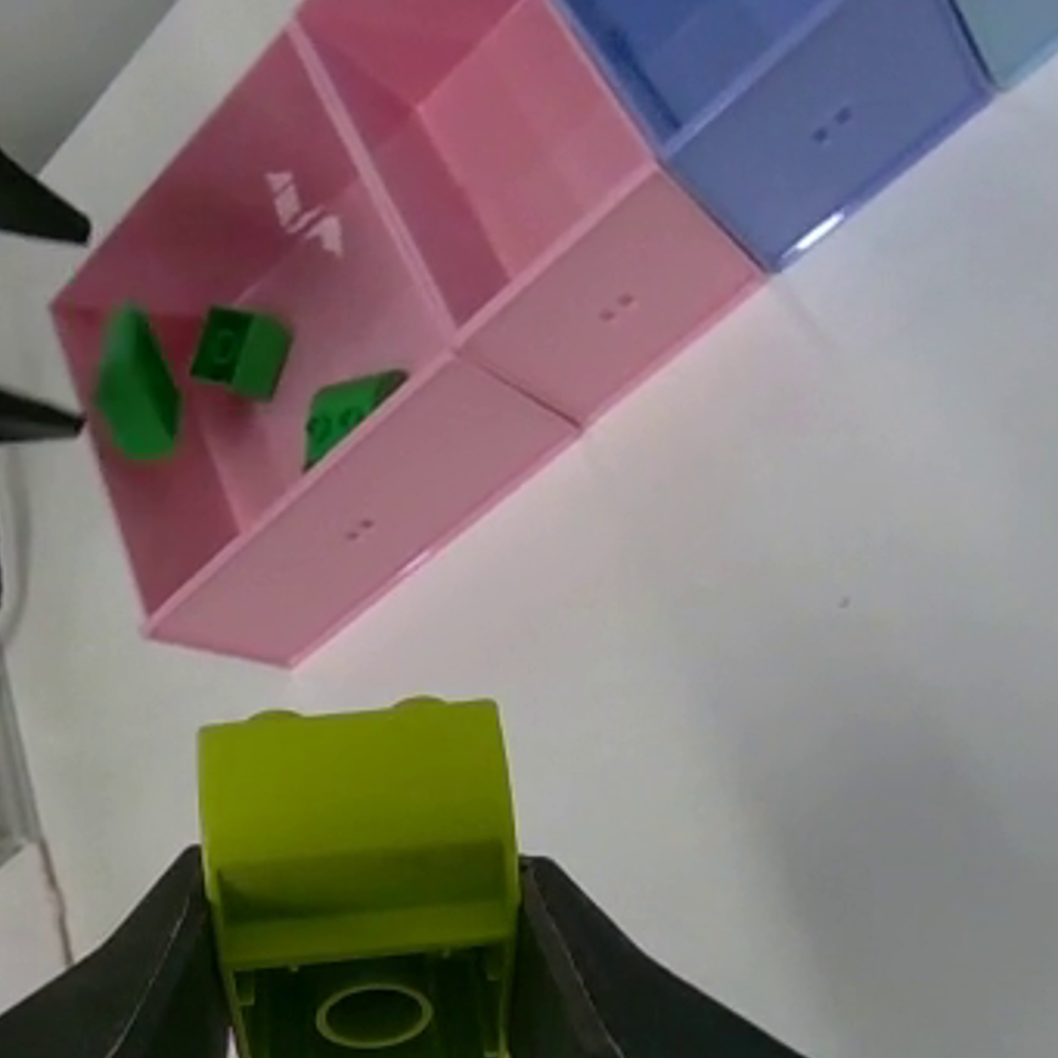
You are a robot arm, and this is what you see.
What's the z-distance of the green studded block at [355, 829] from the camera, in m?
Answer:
0.122 metres
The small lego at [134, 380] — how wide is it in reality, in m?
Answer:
0.029 metres
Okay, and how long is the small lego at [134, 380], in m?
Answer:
0.054 metres
